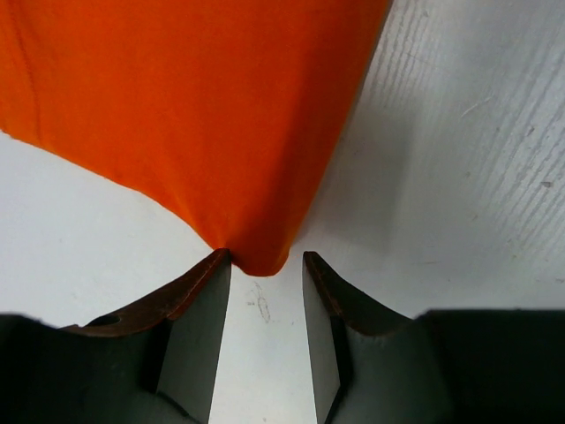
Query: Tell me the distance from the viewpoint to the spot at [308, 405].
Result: Its depth is about 219 mm.
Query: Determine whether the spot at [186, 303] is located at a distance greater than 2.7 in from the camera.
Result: yes
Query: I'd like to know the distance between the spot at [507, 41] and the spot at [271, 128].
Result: Roughly 83 mm in a straight line.
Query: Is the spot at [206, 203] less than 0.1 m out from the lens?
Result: no
